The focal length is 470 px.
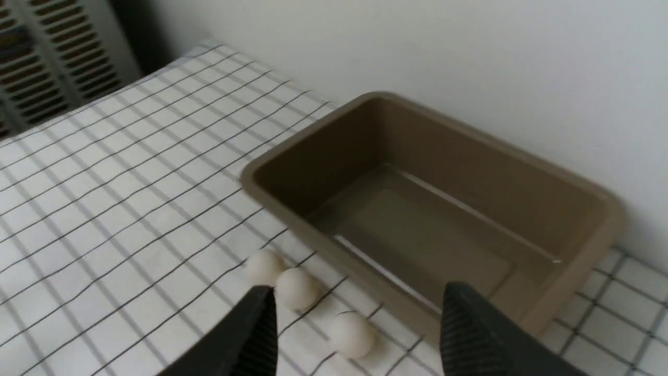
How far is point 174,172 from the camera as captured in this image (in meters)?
0.621

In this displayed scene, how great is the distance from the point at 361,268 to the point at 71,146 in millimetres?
515

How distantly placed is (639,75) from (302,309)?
35.5 cm

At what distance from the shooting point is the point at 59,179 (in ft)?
2.051

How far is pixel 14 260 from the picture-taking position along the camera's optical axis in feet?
1.745

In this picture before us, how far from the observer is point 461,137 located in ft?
1.653

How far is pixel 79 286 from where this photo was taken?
499 mm

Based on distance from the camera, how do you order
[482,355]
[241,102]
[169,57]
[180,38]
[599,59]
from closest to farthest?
[482,355]
[599,59]
[241,102]
[180,38]
[169,57]

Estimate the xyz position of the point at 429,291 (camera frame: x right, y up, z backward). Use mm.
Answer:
(84, -93, -465)

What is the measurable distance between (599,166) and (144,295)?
0.466 meters

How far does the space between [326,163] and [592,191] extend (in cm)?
27.2

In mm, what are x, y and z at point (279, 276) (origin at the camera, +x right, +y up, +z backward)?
(-62, -77, -456)

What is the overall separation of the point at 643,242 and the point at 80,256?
0.588 metres

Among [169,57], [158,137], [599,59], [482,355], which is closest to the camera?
[482,355]

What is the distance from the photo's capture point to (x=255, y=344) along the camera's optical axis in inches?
3.73

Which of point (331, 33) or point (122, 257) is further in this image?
point (331, 33)

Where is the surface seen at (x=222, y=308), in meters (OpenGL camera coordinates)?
(-0.120, -0.110, -0.467)

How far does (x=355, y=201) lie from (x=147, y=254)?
24.1 cm

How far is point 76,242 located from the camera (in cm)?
54.4

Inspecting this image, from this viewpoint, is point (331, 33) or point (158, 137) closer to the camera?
point (331, 33)

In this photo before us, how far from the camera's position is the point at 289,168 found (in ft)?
1.676

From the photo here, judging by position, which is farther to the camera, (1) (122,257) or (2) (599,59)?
(1) (122,257)

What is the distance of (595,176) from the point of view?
46.1cm
